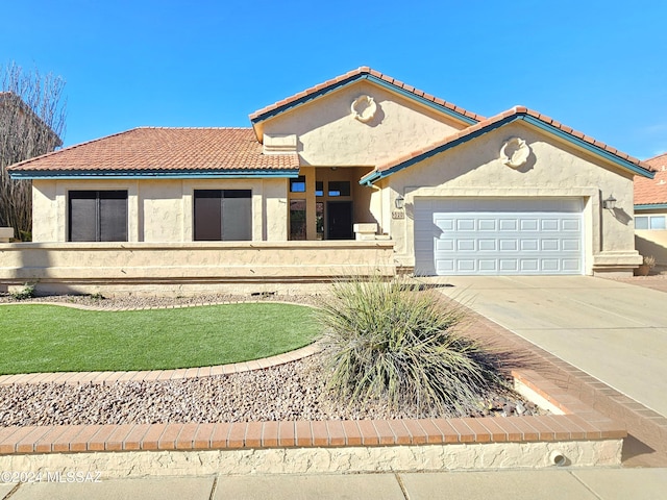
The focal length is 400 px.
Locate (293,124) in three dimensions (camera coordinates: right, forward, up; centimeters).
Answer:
(-161, 1596, 503)

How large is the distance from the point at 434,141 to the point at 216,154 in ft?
29.2

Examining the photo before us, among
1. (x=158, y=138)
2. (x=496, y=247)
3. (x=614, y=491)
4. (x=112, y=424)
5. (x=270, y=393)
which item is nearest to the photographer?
(x=614, y=491)

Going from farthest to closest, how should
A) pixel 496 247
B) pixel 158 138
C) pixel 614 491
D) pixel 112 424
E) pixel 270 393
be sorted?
pixel 158 138
pixel 496 247
pixel 270 393
pixel 112 424
pixel 614 491

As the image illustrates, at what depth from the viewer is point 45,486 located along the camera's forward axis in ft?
10.3

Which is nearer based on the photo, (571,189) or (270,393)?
(270,393)

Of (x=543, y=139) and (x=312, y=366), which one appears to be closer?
(x=312, y=366)

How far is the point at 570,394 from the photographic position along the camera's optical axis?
14.6 feet

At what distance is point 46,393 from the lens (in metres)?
4.58

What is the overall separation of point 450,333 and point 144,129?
2007 cm

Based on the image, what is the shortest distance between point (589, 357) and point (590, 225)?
31.9ft

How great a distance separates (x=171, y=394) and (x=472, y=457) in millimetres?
3240

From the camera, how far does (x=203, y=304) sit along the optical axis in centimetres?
963

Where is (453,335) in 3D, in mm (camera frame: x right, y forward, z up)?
(1455, 4816, -1039)

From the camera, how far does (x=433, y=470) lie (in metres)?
3.36

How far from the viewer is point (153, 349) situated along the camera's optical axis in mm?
6082

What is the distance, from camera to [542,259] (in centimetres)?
1375

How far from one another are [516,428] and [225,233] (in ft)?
42.4

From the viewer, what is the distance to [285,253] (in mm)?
11227

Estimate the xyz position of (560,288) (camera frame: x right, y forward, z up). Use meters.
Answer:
(6.53, 11.48, -1.10)

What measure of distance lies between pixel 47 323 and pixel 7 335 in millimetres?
831

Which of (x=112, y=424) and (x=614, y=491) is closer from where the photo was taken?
(x=614, y=491)

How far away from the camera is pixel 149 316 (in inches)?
330
